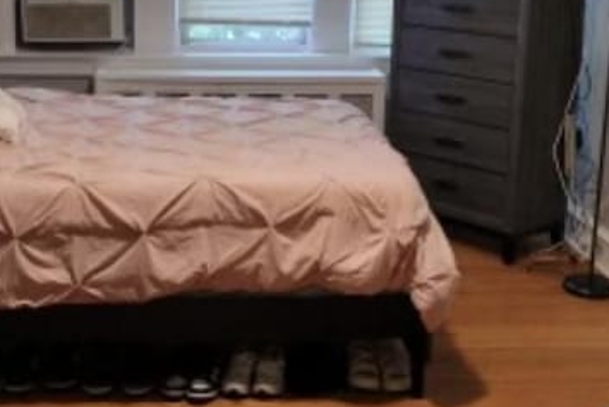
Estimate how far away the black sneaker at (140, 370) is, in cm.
328.5
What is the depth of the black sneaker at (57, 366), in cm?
328.4
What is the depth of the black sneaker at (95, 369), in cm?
327.6
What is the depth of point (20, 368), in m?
3.27
